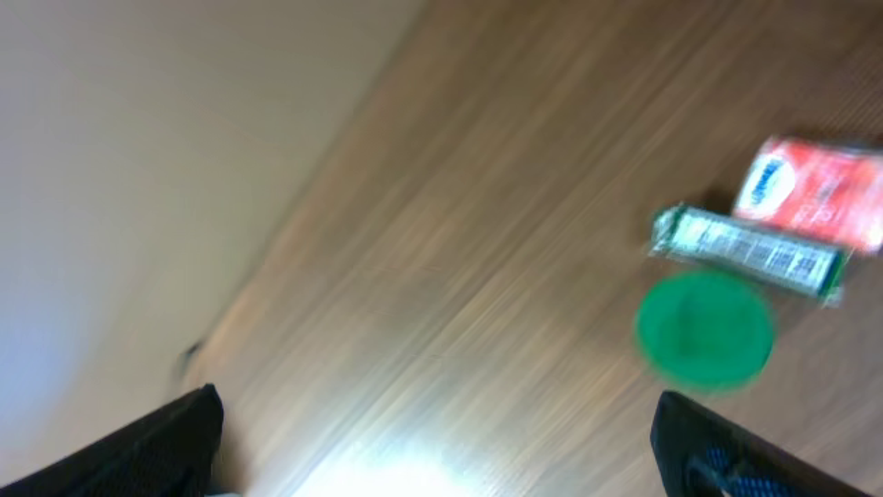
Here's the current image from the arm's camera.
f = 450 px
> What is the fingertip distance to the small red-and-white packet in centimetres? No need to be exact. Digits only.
30
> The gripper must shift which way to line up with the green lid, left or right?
right
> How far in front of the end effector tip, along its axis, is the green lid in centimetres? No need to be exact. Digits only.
17
